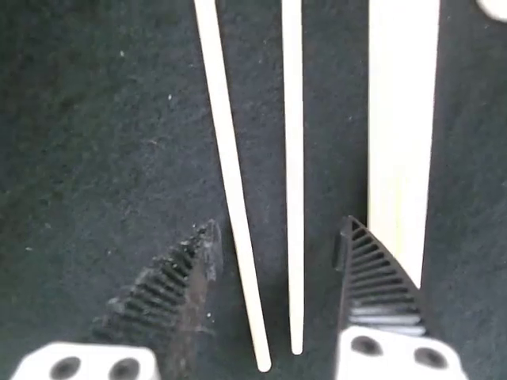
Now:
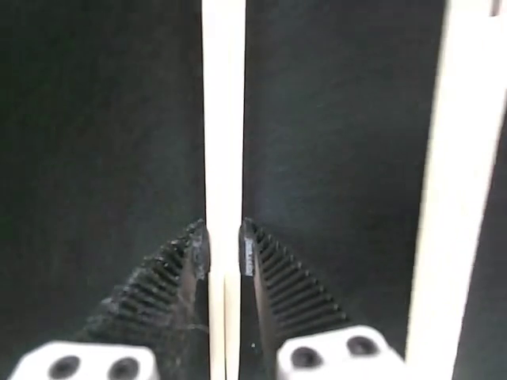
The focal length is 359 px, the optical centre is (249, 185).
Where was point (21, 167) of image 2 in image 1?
out of view
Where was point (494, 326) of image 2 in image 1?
[454, 287]
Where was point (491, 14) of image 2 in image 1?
out of view
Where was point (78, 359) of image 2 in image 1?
on the gripper
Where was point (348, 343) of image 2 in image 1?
on the gripper
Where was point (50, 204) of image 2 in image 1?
out of view
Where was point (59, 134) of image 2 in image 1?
out of view
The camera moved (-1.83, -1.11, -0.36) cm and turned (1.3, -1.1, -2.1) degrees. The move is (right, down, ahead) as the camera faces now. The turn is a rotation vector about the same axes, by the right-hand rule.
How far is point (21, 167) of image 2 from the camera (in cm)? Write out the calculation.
Same point in image 1: out of view, so can't triangulate
Depth by eye ≈ 11.9 cm
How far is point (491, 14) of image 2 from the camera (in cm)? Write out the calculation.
Same point in image 1: out of view, so can't triangulate
Depth by eye ≈ 12.3 cm
